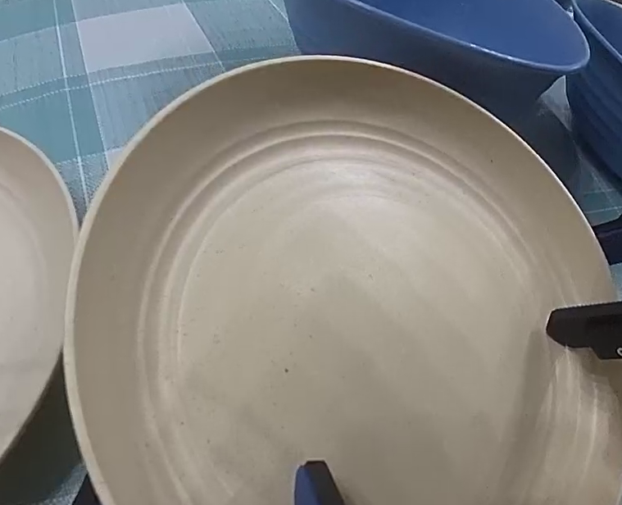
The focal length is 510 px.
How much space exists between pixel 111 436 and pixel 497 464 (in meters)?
0.140

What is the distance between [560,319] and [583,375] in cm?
2.7

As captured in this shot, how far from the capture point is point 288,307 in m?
0.175

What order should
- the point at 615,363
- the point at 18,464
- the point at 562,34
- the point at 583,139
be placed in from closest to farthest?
the point at 18,464 < the point at 615,363 < the point at 562,34 < the point at 583,139

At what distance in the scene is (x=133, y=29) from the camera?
0.968ft

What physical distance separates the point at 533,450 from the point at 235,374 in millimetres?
120

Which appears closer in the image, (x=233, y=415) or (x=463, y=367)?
(x=233, y=415)

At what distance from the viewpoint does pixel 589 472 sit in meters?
0.166

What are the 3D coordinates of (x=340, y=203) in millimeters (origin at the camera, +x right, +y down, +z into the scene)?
(12, -19, 199)

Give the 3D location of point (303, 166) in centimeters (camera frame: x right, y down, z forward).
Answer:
(-0.2, -3.4, 19.7)

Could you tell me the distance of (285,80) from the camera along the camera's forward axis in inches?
7.22

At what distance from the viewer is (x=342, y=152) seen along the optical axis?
8.03 inches

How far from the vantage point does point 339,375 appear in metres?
0.172

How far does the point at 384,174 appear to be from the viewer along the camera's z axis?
209 mm

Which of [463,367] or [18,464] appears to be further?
[463,367]

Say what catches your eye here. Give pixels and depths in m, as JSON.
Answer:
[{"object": "big cream plate", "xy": [346, 325], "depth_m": 0.180}, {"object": "round table", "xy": [69, 14], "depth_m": 0.302}]

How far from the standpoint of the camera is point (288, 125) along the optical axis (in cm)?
19.2

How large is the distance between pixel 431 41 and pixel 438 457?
0.152 metres
